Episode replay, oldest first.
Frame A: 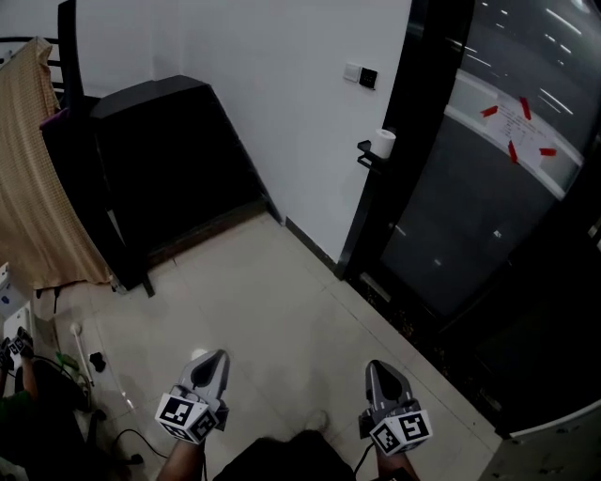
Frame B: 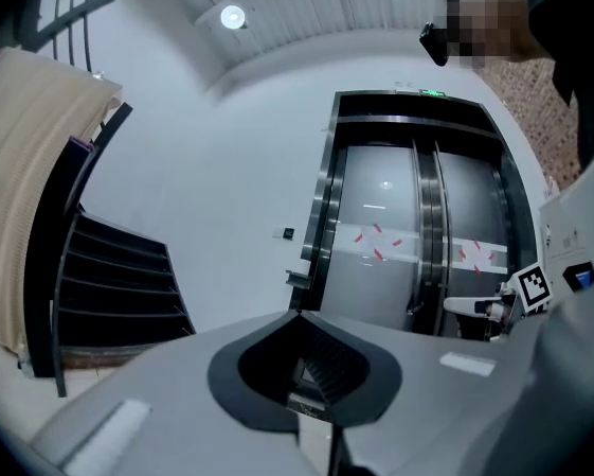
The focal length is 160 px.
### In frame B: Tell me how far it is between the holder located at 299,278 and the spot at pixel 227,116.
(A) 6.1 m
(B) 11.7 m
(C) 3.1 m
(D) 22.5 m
C

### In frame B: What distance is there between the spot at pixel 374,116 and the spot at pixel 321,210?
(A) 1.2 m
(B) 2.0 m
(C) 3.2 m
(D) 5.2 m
A

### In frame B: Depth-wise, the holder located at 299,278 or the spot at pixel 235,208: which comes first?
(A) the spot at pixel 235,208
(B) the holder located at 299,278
B

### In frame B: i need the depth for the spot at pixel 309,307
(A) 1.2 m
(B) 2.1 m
A

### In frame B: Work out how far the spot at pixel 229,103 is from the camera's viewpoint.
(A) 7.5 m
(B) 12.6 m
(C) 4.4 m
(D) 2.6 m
D

